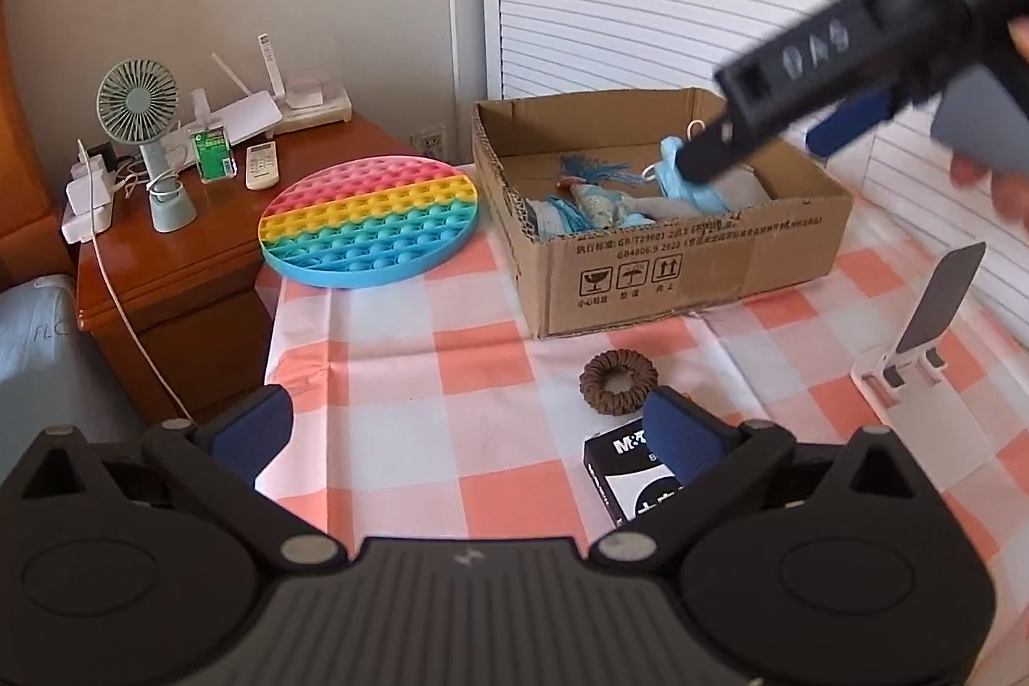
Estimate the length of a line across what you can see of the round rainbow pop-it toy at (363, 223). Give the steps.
Real span: about 19.0 cm
Edge pixels: (259, 238), (476, 207)
Span in the image = sqrt((476 - 259)^2 + (238 - 207)^2) = 219 px
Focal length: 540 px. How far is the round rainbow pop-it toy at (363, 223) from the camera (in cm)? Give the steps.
Distance = focal length * real span / span in the image = 540 * 19.0 / 219 = 46.8 cm
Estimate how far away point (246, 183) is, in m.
0.640
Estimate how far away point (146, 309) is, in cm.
51.6
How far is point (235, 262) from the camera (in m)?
0.559
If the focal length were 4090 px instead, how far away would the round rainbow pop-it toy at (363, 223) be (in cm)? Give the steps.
Distance = focal length * real span / span in the image = 4090 * 19.0 / 219 = 354.8 cm
